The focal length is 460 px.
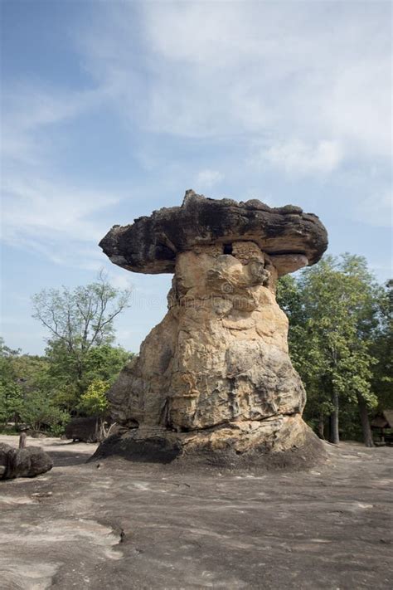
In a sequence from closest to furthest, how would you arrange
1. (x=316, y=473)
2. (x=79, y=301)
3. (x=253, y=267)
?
1. (x=316, y=473)
2. (x=253, y=267)
3. (x=79, y=301)

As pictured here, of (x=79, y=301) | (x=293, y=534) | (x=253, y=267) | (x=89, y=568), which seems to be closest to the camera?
(x=89, y=568)

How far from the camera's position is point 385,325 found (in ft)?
83.4

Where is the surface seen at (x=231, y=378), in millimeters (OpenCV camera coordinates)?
(976, 2320, 12773)

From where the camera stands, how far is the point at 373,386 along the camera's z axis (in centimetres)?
2466

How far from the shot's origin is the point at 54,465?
44.7ft

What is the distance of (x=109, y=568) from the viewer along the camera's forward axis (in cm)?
547

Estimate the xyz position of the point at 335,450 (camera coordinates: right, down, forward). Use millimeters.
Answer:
(4588, 5122, 15234)

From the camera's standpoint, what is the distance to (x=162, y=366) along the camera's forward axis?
1450 cm

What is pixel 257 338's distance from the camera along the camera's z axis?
545 inches

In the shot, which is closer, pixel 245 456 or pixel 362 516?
pixel 362 516

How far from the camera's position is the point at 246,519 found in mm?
7422

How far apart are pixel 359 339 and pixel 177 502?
17.5 metres

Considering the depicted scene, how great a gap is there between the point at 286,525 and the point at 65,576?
3.41 m

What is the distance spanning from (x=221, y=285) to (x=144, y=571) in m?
9.23

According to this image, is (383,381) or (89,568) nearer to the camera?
(89,568)

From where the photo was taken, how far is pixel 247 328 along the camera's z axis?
13891 millimetres

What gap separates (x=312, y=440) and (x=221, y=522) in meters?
6.88

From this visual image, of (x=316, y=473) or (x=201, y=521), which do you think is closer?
(x=201, y=521)

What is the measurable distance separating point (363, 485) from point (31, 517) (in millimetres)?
6844

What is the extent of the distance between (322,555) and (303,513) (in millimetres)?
2016

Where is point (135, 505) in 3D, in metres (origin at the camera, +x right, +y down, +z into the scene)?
(-1.11, 3.84, 8.41)

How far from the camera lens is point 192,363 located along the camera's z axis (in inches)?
520
